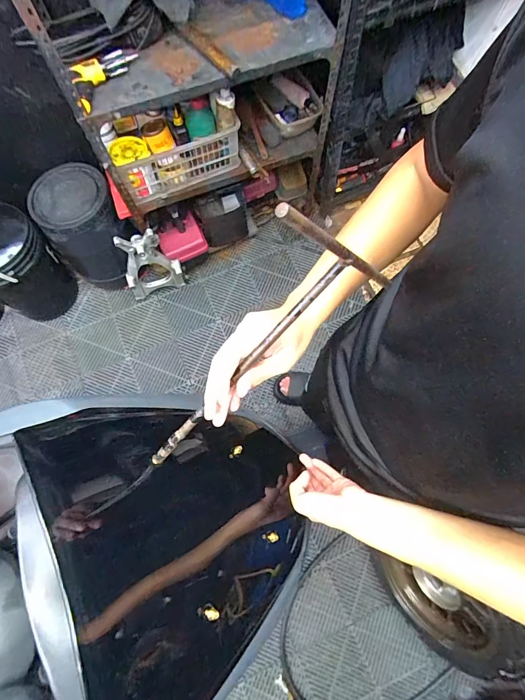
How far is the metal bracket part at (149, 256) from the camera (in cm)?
142.1
